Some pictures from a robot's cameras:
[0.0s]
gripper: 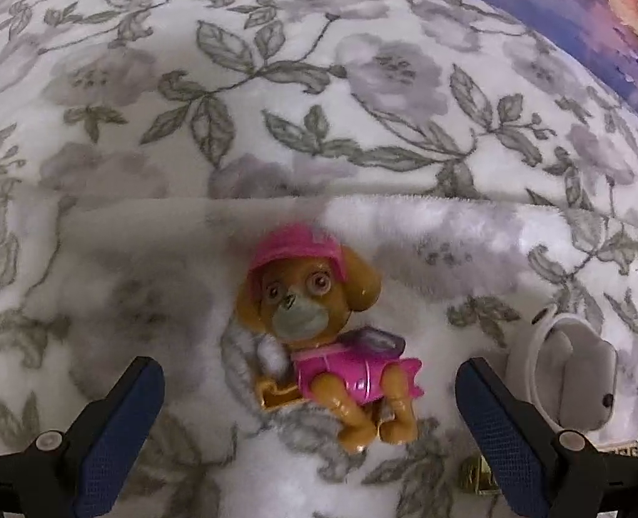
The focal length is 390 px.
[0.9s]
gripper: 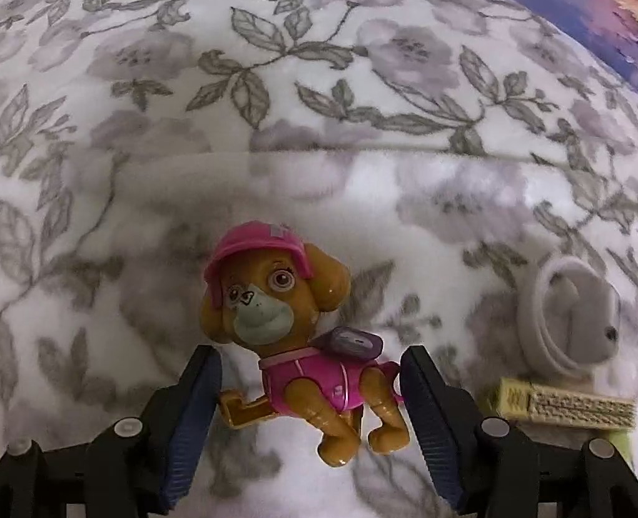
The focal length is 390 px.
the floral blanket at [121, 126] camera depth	18 centimetres
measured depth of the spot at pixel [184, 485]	7 centimetres
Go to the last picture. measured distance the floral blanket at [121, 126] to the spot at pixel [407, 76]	17 centimetres
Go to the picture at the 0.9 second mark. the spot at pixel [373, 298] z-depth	16 centimetres
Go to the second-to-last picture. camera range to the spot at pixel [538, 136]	20 centimetres
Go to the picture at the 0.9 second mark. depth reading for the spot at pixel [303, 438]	14 centimetres
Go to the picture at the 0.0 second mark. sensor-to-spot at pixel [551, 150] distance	20 centimetres
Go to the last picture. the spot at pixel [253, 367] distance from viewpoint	15 centimetres
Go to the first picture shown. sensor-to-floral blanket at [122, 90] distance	17 centimetres
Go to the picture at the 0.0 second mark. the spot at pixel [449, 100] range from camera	20 centimetres
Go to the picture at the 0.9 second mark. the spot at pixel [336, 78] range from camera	20 centimetres
